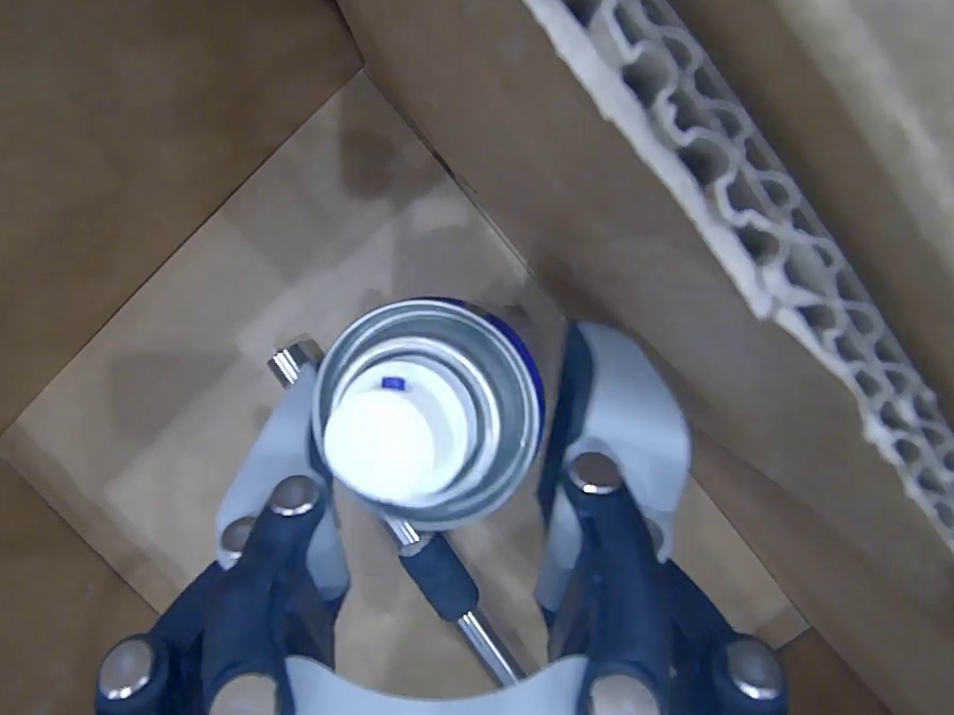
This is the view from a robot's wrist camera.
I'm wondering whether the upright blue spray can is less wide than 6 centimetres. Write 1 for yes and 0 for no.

1

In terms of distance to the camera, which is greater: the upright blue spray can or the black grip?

The black grip

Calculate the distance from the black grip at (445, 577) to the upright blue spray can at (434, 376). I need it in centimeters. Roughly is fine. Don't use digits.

Thirteen centimetres

